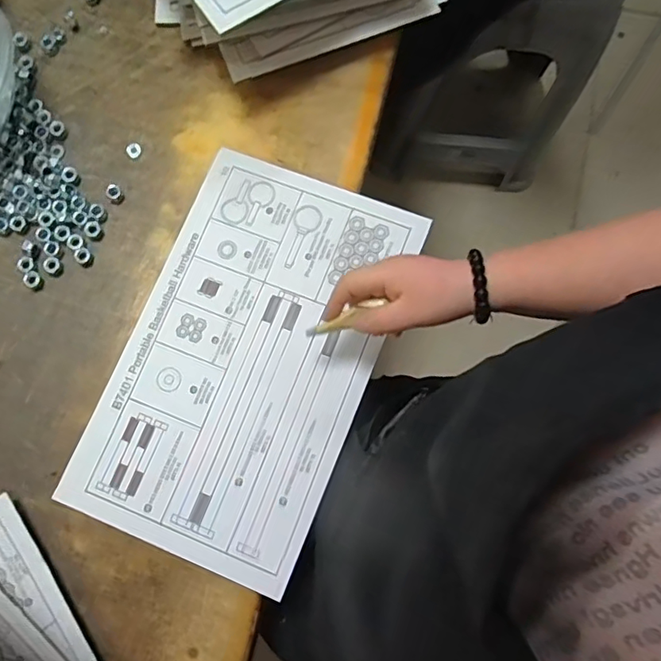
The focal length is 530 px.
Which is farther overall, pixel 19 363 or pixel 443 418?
pixel 19 363

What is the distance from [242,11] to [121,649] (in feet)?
1.870

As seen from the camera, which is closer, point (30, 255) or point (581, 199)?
point (30, 255)

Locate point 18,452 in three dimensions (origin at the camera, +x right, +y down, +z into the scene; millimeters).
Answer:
(-295, 115, 460)

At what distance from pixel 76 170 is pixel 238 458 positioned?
13.29 inches

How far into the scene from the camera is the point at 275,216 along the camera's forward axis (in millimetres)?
535

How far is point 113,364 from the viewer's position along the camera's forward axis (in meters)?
0.487

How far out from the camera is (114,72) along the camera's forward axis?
56.6 cm

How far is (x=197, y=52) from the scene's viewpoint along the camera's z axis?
576 millimetres

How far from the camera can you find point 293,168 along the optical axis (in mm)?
553

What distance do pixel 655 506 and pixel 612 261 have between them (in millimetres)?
238

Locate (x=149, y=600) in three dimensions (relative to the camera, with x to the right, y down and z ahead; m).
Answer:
(-0.163, 0.241, 0.445)

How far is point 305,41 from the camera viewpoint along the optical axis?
1.863 ft

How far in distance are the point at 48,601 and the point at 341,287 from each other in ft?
1.205

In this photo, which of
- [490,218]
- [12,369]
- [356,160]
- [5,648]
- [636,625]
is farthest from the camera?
[490,218]

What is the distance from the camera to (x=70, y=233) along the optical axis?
0.508 meters

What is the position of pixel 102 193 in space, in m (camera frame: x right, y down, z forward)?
(-0.237, -0.139, 0.527)

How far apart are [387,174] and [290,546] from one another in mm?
1070

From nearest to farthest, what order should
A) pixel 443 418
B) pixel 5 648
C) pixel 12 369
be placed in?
pixel 443 418
pixel 5 648
pixel 12 369

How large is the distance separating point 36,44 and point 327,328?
459mm

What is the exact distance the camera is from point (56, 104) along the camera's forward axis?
549 millimetres

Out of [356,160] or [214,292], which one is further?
[356,160]

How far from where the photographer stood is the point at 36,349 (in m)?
0.484
